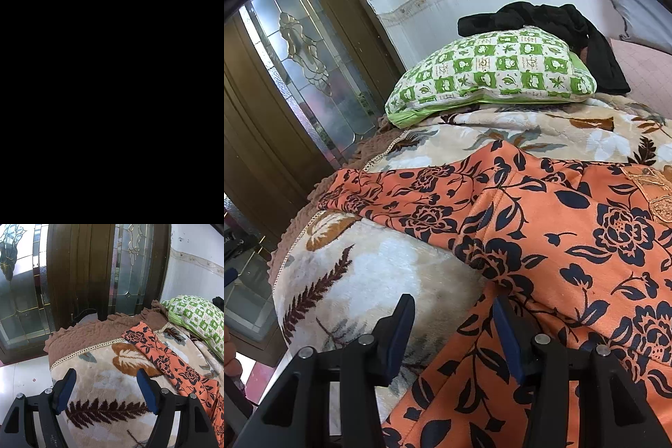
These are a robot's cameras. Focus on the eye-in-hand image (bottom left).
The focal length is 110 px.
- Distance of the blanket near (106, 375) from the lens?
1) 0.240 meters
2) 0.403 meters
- 1)
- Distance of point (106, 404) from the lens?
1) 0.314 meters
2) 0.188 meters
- 2)
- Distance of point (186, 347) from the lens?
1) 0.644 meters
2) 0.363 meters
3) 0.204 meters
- 2)
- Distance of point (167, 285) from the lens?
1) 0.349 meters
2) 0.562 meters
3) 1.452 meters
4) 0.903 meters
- 4)
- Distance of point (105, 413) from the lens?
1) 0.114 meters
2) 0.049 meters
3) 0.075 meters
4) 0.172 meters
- 4)
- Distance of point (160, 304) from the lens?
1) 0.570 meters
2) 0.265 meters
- 1)
